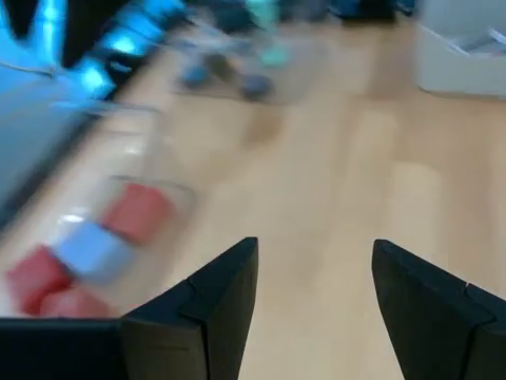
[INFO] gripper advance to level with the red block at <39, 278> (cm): 18.1
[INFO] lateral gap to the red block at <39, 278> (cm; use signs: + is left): 24.6
